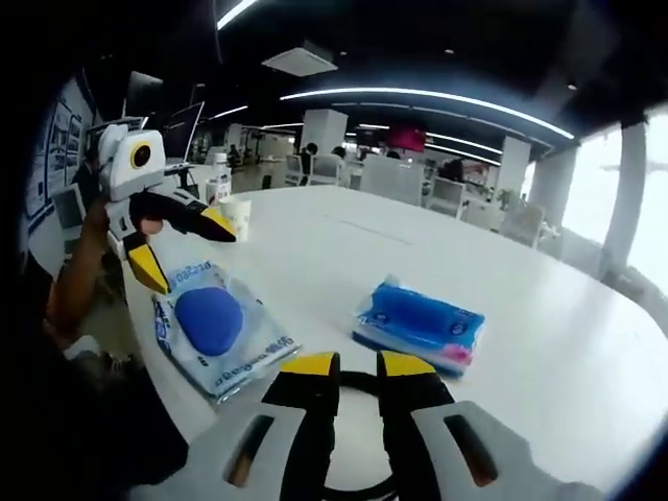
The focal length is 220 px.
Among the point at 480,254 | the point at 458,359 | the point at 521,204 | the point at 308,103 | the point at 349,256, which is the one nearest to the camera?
the point at 458,359

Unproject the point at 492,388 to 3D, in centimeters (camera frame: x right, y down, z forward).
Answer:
(15.3, 15.1, 17.9)

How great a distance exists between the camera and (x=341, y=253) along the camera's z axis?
1.450ft

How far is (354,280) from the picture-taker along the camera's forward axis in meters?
0.358

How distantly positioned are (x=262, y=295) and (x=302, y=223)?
0.321 metres

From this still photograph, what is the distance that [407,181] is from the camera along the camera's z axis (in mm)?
1595

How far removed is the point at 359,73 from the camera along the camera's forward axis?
300.0 cm

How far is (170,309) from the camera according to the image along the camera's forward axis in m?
0.191

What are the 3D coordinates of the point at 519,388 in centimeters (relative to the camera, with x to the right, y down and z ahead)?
(19.6, 16.1, 17.3)

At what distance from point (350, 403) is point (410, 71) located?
411.9cm

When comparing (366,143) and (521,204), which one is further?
(366,143)

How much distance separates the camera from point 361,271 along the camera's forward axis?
0.388 meters

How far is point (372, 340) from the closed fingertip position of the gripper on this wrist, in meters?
0.110

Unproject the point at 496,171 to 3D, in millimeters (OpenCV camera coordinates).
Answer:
(3437, -2012, 4354)

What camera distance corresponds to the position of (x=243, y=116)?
4.096 meters

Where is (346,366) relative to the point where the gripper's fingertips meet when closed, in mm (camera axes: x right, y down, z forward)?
(-21, 57, 73)

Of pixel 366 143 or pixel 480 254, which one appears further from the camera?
pixel 366 143

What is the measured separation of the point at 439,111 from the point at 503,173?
2181 millimetres

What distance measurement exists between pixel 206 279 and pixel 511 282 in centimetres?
62.1

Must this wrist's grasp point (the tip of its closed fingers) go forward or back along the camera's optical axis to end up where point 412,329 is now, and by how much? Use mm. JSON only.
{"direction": "forward", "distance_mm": 99}

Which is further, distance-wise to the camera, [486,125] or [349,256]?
[486,125]

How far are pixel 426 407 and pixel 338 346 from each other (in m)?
0.177

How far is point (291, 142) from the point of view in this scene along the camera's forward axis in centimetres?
464.2

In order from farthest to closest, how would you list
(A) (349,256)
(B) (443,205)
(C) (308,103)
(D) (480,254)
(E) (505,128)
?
(C) (308,103)
(E) (505,128)
(B) (443,205)
(D) (480,254)
(A) (349,256)

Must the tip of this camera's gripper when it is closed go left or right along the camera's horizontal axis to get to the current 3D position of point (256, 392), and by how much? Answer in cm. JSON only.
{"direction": "left", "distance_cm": 9.8}

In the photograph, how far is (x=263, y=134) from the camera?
4.417 meters

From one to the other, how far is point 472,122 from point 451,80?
1870 mm
